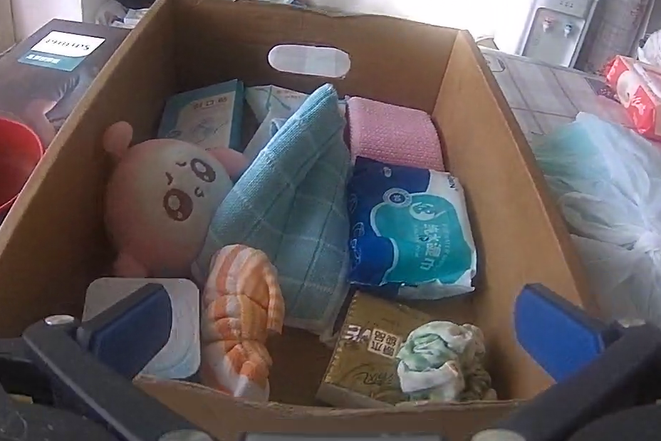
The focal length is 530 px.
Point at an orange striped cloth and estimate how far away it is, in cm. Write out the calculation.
Position in the image: (241, 320)
Edge pixels: (201, 319), (284, 323)
Size in the image = sqrt((284 - 201)^2 + (323 - 319)^2) = 83 px
True size ≈ 4.5 cm
Depth = focal length * true size / size in the image = 530 * 4.5 / 83 = 28.7 cm
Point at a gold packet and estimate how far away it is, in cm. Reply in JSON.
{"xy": [375, 349], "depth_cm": 30.0}
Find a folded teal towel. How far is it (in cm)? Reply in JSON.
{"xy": [295, 198], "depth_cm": 36.2}
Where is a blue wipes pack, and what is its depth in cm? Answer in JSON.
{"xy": [409, 227], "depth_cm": 36.9}
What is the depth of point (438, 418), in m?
0.189
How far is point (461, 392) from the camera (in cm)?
25.4
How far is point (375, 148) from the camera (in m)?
0.460
